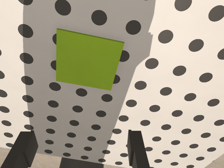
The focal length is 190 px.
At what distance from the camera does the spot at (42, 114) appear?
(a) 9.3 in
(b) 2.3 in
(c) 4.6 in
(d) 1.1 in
a
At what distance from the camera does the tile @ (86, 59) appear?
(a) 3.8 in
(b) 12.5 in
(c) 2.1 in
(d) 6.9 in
d
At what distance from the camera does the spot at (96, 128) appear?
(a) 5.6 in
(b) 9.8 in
b
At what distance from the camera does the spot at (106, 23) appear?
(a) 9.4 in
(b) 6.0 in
b
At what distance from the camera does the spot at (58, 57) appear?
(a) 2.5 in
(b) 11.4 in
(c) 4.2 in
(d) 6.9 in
d
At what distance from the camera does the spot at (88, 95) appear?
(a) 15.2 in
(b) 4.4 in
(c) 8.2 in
c
